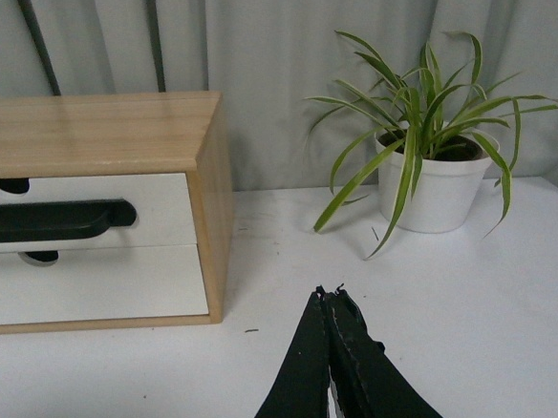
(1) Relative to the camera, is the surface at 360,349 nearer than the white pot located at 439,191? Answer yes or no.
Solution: Yes
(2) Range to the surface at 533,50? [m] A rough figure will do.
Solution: 0.57 metres
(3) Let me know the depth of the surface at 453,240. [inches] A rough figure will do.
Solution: 22 inches
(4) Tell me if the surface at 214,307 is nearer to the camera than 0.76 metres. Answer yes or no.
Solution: Yes
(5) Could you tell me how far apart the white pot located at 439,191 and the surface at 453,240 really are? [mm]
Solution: 88 millimetres
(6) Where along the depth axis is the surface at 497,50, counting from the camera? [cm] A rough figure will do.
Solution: 58 centimetres
